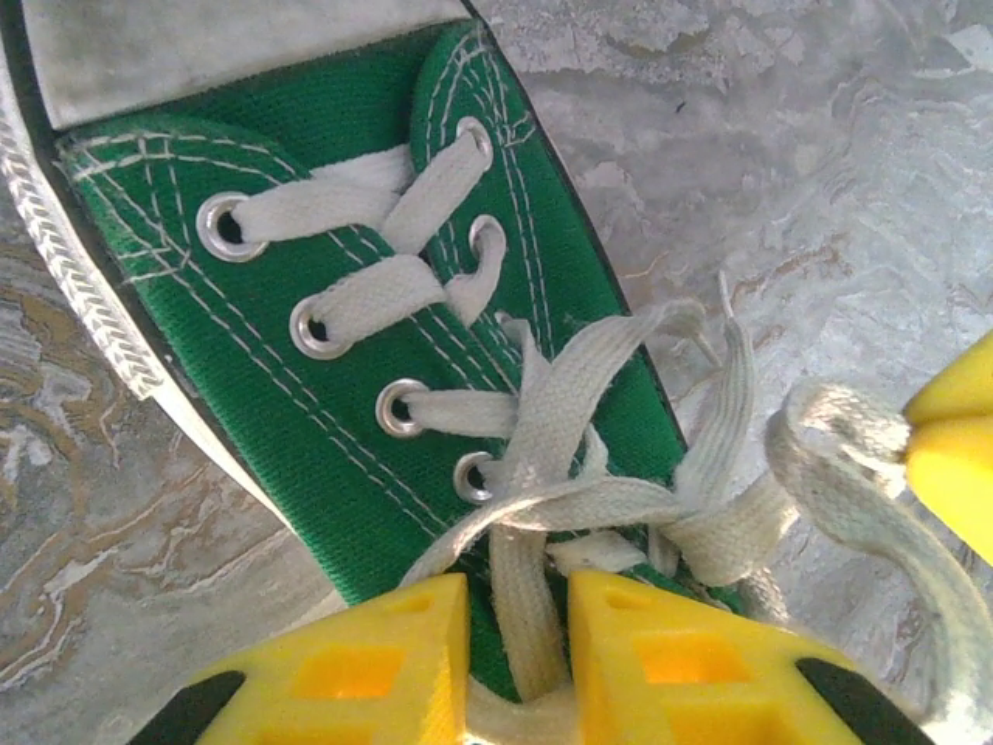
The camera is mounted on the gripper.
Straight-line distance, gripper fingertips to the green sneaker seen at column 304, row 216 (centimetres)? 6.4 cm.
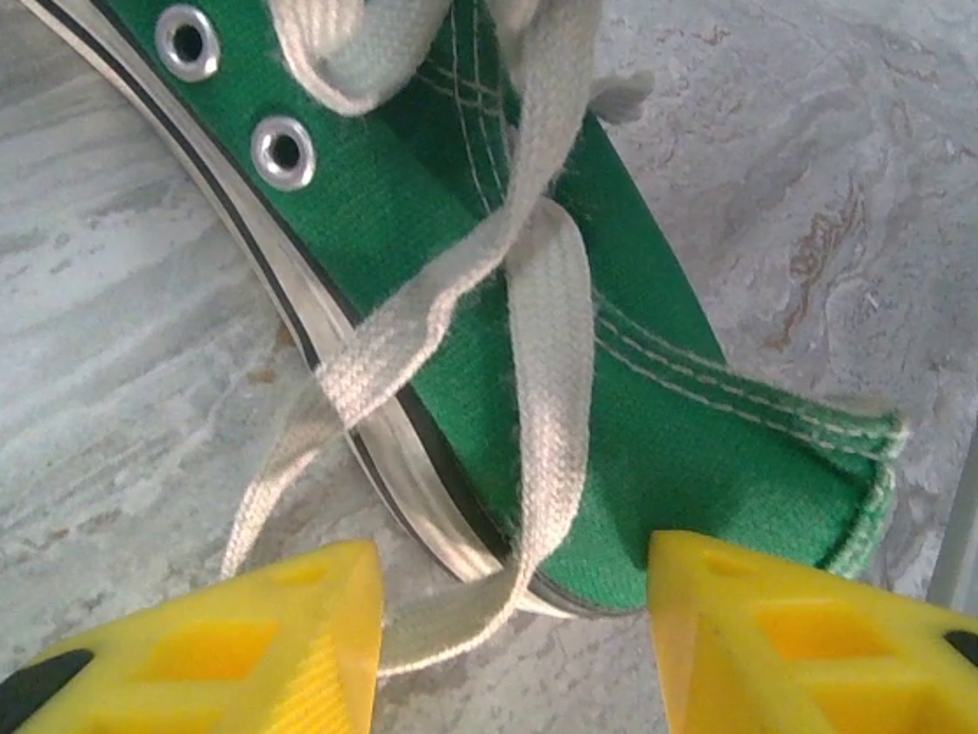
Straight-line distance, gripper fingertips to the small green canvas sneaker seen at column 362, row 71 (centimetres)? 6.7 cm.
